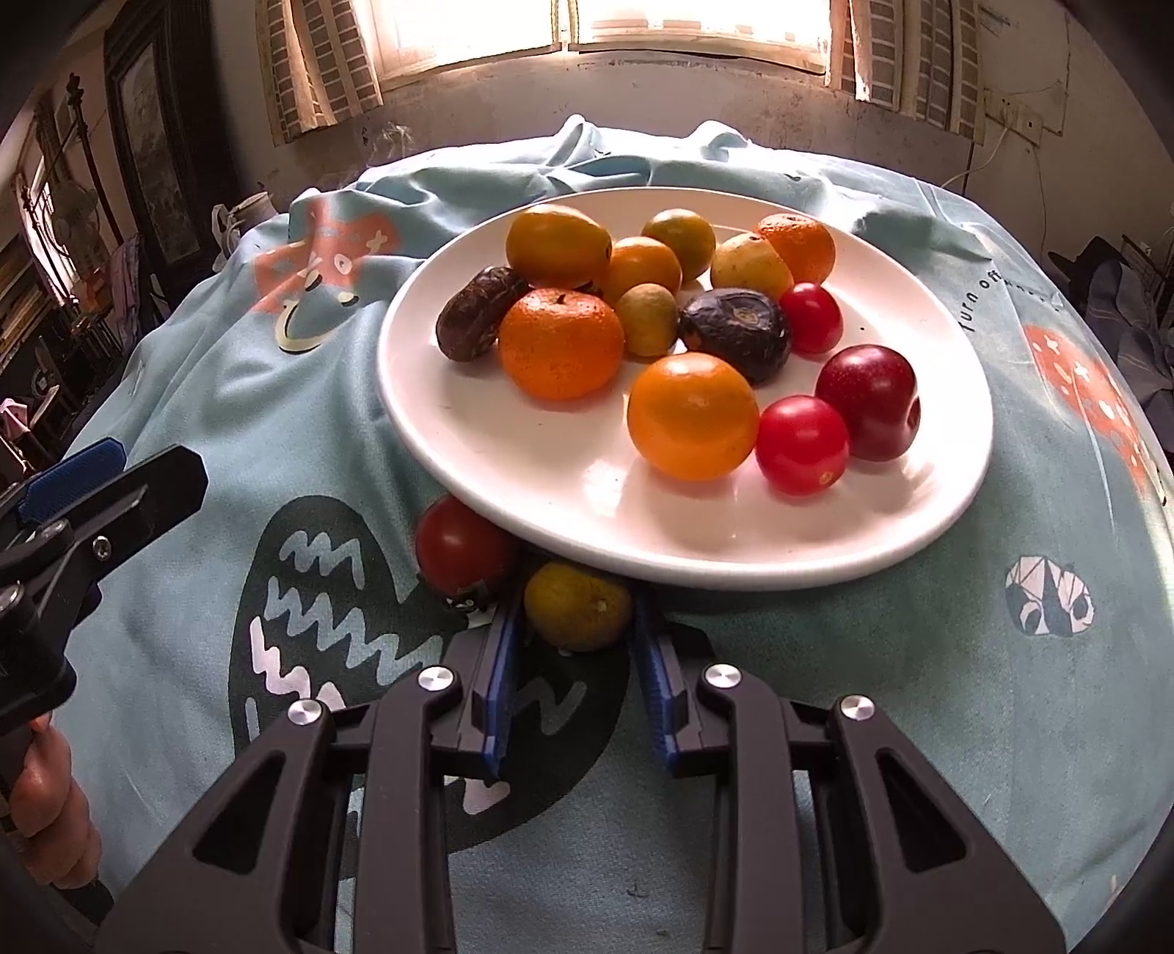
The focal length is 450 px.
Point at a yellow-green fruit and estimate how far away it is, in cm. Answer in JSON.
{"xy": [580, 610], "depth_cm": 10.5}
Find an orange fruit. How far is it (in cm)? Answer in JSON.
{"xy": [690, 409], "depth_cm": 11.8}
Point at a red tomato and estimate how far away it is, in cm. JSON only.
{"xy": [800, 448], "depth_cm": 11.6}
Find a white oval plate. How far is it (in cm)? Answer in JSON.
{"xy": [564, 478], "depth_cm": 14.3}
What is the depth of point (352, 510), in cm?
14.4
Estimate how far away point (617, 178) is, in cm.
26.7
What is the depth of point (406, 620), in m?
0.125
